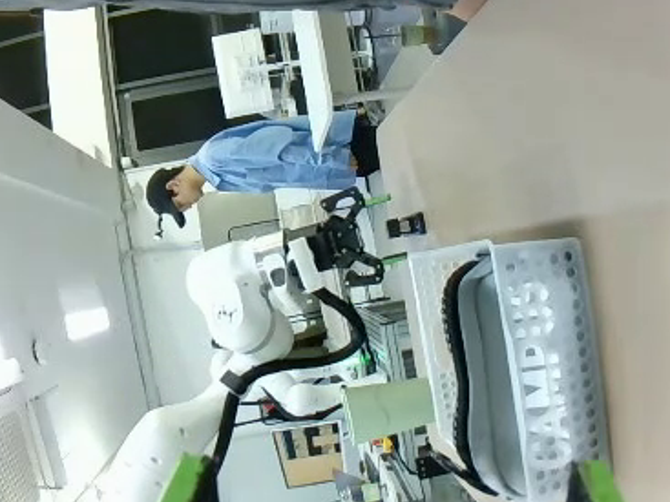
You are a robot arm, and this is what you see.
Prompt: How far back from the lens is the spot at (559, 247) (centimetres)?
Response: 45.4 cm

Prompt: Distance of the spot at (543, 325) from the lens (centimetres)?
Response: 45.1 cm

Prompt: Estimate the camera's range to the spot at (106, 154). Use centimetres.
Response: 459.1 cm

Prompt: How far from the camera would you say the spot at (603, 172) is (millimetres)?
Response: 408 mm

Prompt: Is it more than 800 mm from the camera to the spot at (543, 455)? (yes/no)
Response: no

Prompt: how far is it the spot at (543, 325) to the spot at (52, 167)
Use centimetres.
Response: 384.5 cm

